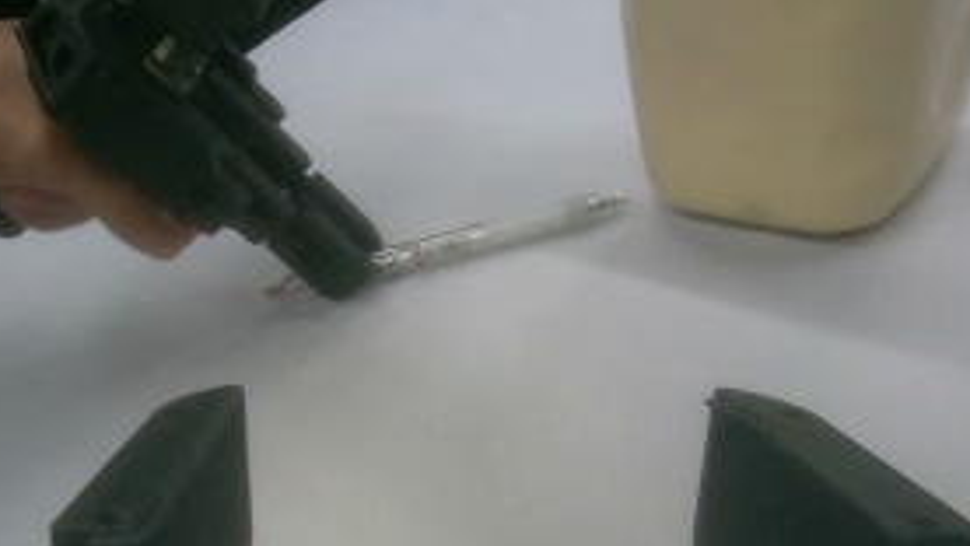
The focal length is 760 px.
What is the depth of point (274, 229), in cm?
27.3
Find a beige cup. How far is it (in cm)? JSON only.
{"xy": [800, 61], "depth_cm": 19.9}
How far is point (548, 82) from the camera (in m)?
0.383
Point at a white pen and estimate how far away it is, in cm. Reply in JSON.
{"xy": [579, 211], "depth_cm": 28.4}
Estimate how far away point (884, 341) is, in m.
0.208
